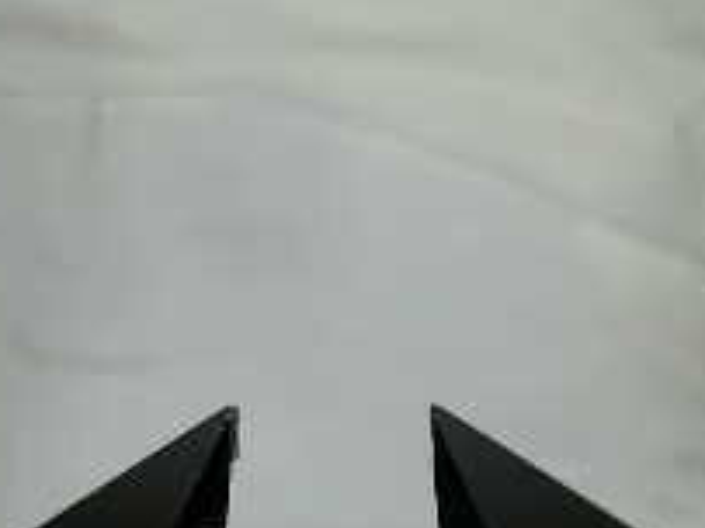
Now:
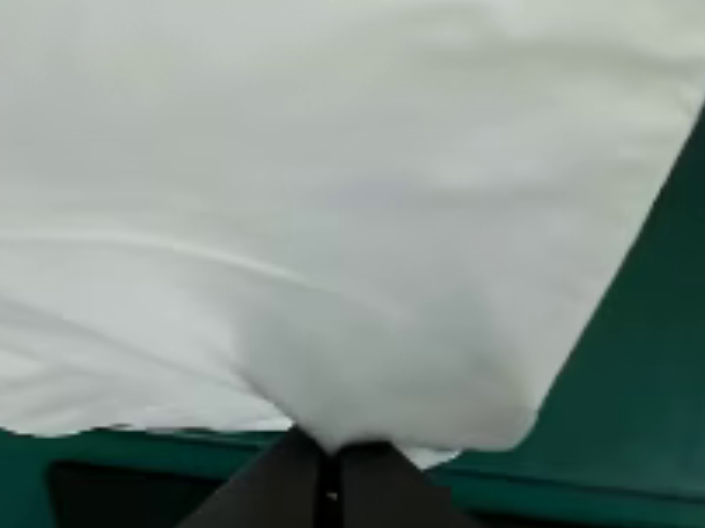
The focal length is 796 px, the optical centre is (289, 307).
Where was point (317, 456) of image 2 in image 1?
on the gripper
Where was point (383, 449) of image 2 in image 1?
on the gripper
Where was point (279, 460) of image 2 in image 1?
on the gripper
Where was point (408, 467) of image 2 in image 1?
on the gripper
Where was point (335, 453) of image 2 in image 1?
on the gripper
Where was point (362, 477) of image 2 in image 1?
on the gripper
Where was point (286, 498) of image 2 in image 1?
on the gripper
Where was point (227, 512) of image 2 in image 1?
on the gripper
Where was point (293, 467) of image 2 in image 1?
on the gripper
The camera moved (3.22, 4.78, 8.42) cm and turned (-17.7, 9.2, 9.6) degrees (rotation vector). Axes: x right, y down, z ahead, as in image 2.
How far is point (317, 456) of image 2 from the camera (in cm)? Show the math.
Match in image 1: it moves with the camera, so can't triangulate
Depth by eye ≈ 14.0 cm
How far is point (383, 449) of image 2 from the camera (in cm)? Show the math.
Match in image 1: it moves with the camera, so can't triangulate
Depth by eye ≈ 14.0 cm
